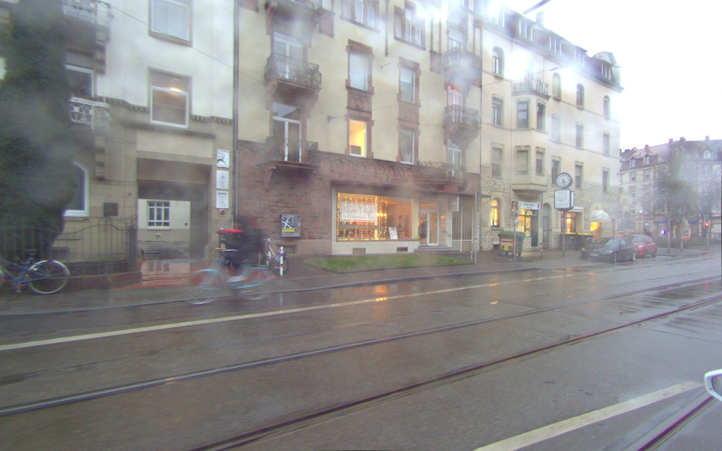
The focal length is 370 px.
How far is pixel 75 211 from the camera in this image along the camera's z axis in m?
13.1

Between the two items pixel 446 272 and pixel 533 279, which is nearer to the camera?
pixel 533 279

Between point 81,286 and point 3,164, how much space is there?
119 inches

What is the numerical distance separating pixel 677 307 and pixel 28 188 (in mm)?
14042

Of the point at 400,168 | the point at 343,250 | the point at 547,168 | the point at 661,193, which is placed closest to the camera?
the point at 343,250

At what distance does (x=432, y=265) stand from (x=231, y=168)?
9506 mm

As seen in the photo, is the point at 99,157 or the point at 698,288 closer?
the point at 698,288

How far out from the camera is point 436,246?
22395 millimetres

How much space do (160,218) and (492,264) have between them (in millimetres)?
31373

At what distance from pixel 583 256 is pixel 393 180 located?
12531 mm

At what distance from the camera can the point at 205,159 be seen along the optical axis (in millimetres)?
15407

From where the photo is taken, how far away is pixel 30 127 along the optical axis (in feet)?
27.5

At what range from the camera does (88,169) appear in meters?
13.1

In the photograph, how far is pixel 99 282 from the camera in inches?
342

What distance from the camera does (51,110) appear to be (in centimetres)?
870

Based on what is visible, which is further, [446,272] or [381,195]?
[381,195]

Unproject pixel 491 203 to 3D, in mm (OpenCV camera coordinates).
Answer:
(9221, -1692, 26804)

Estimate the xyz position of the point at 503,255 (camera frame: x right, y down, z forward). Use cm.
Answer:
(768, 144, 2037)

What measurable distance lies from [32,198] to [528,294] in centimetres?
1167

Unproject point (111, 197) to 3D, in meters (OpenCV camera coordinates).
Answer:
(-9.24, -1.07, 13.54)

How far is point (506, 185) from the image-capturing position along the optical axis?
27147 millimetres

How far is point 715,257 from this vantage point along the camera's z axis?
2269cm

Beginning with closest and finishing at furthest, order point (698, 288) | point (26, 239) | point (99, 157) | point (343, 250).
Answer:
point (26, 239) → point (698, 288) → point (99, 157) → point (343, 250)
